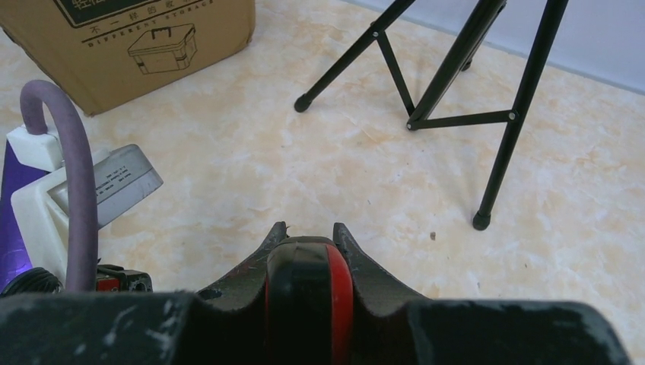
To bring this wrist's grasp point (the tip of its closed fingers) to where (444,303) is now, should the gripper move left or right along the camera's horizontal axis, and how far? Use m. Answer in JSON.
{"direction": "right", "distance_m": 0.017}

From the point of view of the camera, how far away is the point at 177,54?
16.12 inches

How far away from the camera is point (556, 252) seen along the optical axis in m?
0.404

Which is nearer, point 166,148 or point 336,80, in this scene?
point 166,148

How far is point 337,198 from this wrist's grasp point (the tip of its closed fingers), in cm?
25.3

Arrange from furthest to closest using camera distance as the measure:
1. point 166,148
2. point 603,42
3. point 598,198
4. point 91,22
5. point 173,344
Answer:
point 603,42 → point 598,198 → point 166,148 → point 91,22 → point 173,344

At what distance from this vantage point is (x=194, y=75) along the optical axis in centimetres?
45.1

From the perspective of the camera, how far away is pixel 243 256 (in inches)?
14.12

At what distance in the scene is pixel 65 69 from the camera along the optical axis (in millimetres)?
336

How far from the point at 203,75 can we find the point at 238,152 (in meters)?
0.133

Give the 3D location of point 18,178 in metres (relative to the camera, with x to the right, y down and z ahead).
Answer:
(-0.292, -0.006, 0.312)

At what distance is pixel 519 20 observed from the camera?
52.6cm

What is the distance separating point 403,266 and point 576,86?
1.447 feet

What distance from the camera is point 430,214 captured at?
406 millimetres

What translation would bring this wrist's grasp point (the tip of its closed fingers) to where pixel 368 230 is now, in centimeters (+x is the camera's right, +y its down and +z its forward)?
(5.8, 3.4, 23.9)

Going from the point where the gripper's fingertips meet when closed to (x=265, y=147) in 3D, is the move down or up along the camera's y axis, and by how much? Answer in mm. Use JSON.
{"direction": "up", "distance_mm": 67}

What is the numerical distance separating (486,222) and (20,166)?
19.74 inches

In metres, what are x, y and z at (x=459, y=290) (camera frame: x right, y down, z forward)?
(0.155, 0.120, 0.371)

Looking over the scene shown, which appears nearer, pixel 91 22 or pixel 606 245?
pixel 91 22

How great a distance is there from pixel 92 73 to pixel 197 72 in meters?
0.129

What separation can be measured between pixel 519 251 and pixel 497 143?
0.509 ft

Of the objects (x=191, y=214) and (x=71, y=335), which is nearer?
(x=71, y=335)

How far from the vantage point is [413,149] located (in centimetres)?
44.4

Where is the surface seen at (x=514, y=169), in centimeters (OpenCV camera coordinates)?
(26.4, -2.0, 44.9)

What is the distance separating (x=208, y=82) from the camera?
17.69 inches

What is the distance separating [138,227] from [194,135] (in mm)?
129

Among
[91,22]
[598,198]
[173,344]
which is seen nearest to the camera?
[173,344]
